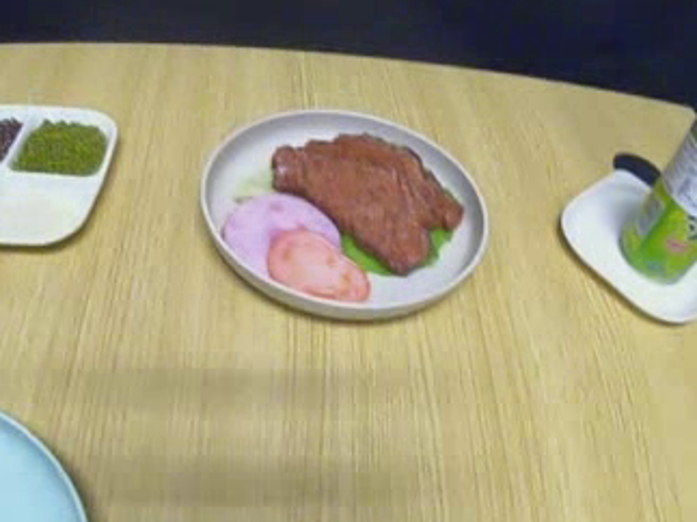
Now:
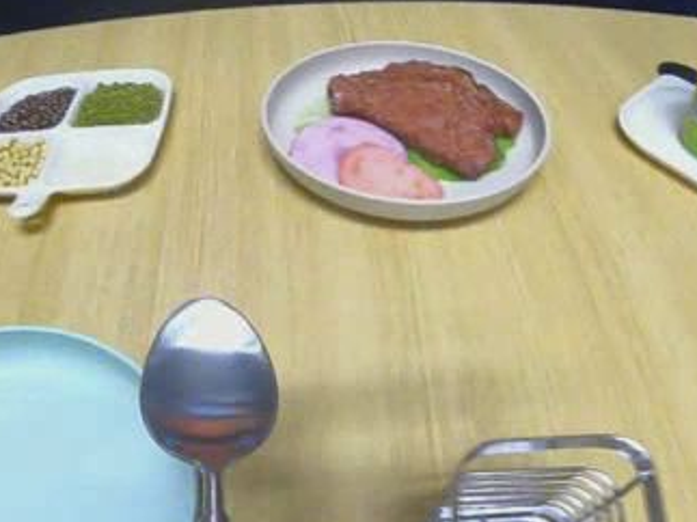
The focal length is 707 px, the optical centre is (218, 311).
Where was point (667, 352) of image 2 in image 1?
[560, 474]
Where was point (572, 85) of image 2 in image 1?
[523, 173]
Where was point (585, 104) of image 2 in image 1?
[531, 198]
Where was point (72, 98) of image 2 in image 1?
[16, 133]
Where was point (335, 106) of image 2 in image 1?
[277, 181]
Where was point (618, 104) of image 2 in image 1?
[564, 201]
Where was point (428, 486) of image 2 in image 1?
out of view
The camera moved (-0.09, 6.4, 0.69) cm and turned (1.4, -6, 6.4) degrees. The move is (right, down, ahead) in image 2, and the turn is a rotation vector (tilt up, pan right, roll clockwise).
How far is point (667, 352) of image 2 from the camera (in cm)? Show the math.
Same point in image 1: (560, 474)
Lens distortion: too large to triangulate
Depth by eye: about 32.5 cm
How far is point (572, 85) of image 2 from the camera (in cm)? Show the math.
Same point in image 1: (523, 173)
Lens distortion: too large to triangulate
Depth by eye: about 49.2 cm
